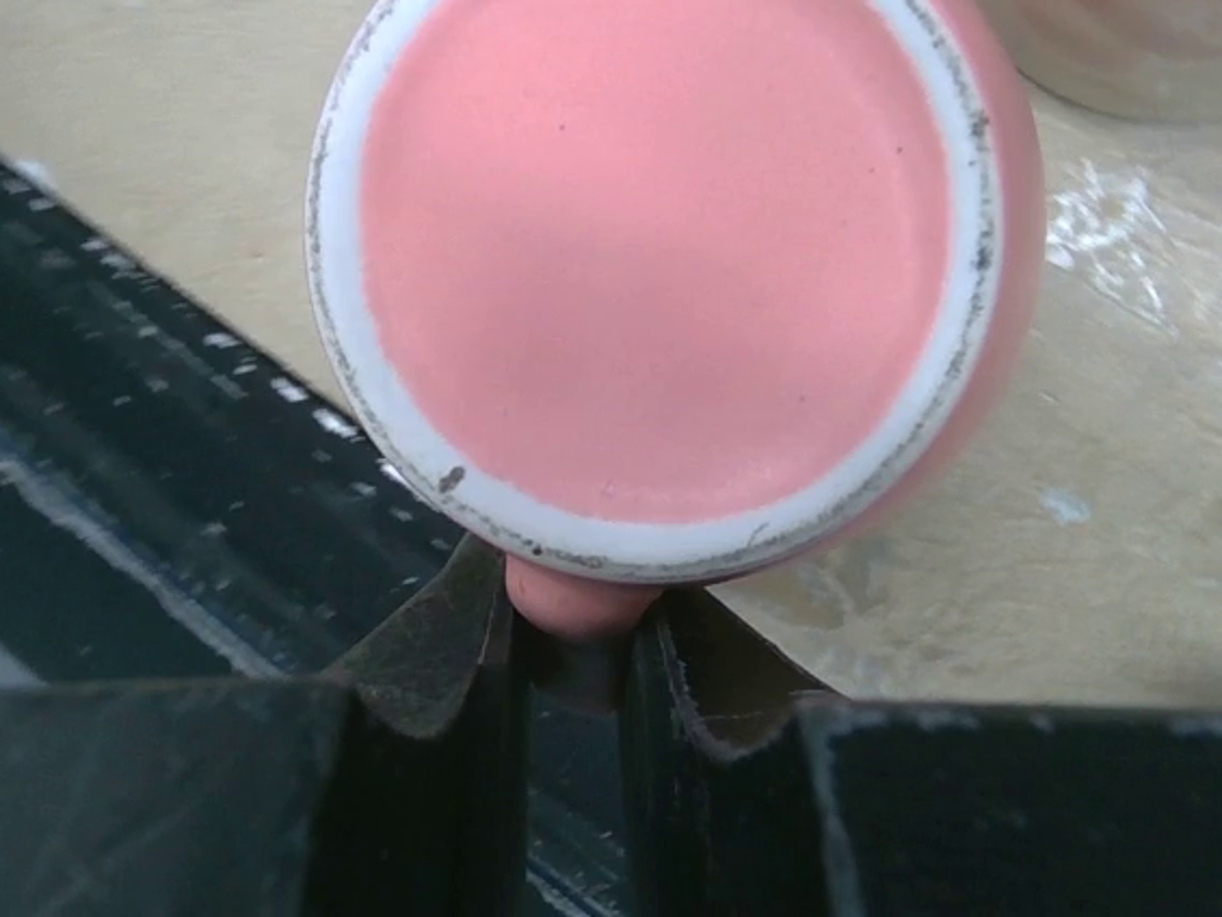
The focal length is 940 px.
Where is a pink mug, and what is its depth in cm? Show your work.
Pixel: (658, 228)
Endpoints: (334, 366), (1010, 66)
Apparent size = √((1010 - 334)² + (366 - 66)²) = 740 px
Real size ≈ 5.8 cm
Depth = focal length · real size / apparent size = 940 · 5.8 / 740 = 7.4 cm
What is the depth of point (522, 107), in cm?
7.3
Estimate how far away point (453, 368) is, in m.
0.077
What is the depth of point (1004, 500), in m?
0.177
